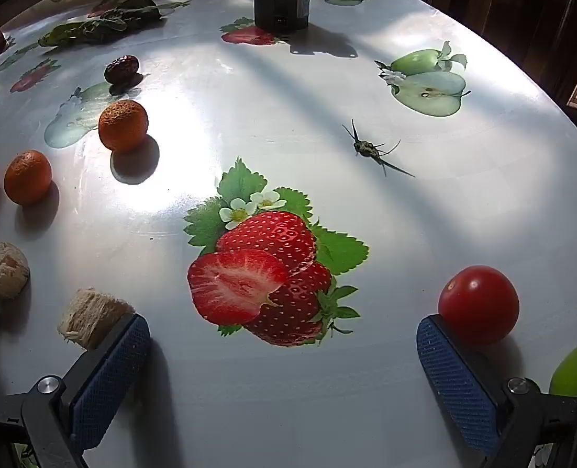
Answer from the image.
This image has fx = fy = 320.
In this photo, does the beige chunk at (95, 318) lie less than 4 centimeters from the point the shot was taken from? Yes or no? no
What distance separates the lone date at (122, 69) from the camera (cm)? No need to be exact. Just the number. 21
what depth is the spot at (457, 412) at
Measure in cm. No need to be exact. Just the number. 7
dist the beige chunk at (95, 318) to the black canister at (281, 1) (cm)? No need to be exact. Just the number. 30
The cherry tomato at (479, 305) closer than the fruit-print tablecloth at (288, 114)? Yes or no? yes
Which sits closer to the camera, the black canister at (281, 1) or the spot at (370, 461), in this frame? spot at (370, 461)
